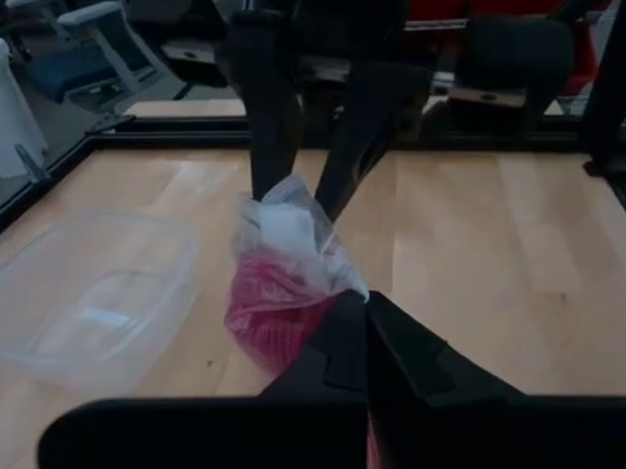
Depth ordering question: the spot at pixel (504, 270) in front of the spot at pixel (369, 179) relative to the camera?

Yes

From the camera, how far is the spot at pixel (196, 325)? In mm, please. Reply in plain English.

The spot at pixel (196, 325) appears at a camera distance of 383mm.

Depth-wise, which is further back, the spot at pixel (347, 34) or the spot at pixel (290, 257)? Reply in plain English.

Of the spot at pixel (347, 34) and the spot at pixel (290, 257), the more remote from the camera is the spot at pixel (347, 34).

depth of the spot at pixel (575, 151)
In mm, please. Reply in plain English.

The distance between the lens and the spot at pixel (575, 151) is 540mm.

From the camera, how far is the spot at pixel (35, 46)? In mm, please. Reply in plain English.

The spot at pixel (35, 46) appears at a camera distance of 3252mm.

